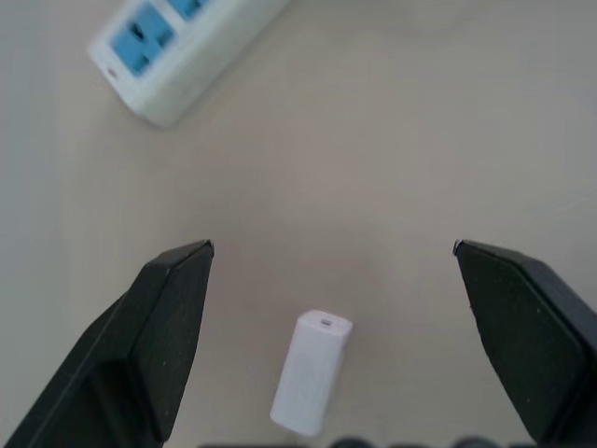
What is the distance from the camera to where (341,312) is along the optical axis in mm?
175

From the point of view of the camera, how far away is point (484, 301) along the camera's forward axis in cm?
8.8

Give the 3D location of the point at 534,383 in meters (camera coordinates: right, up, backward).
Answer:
(0.045, -0.030, -0.069)

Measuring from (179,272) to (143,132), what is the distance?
0.190 meters

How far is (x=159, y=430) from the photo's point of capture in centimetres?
6.7

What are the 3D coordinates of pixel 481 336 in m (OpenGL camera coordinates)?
(0.045, -0.027, -0.089)

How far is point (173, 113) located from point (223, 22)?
63mm

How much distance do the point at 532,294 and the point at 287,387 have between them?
118 mm

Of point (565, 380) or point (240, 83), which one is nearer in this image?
point (565, 380)

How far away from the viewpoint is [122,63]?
211 mm

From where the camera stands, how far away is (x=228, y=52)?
0.215 m

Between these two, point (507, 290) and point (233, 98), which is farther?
point (233, 98)

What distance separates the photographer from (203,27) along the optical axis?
0.638 feet

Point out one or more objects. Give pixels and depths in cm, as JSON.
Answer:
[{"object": "white charger", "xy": [313, 373], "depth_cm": 15.7}]

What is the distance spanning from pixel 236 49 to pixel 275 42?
0.078 ft

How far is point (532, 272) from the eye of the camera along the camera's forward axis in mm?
73

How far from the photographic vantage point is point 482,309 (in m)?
0.089

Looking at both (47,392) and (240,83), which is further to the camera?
(240,83)
